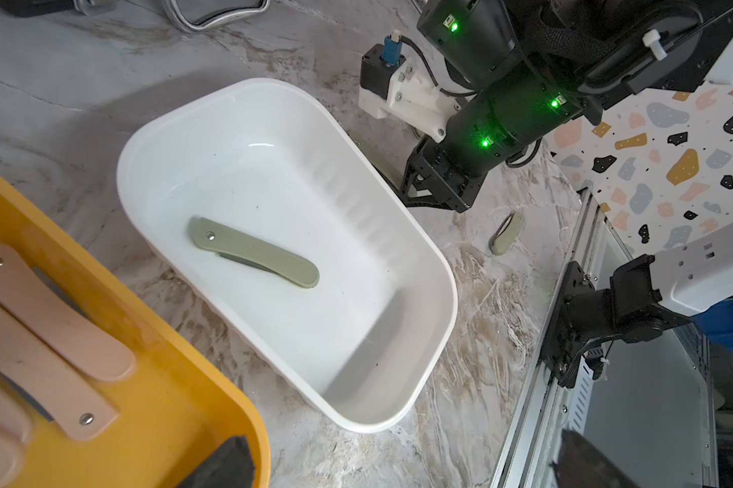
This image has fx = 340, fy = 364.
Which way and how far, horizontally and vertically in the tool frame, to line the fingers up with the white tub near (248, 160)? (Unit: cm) In gripper coordinates, pointing the fingers straight at the white tub near (248, 160) calls for a shift of 13.2cm to the left and 2.4cm up.
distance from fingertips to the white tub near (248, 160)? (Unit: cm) 26.9cm, roughly.
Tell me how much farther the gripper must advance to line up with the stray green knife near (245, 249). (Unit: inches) Approx. 6.8in.
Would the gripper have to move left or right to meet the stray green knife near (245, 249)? Left, I think.
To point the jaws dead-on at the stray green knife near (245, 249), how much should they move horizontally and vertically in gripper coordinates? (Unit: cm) The gripper should go 12.1cm to the left and 2.5cm down.
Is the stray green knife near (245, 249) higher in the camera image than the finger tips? Yes.
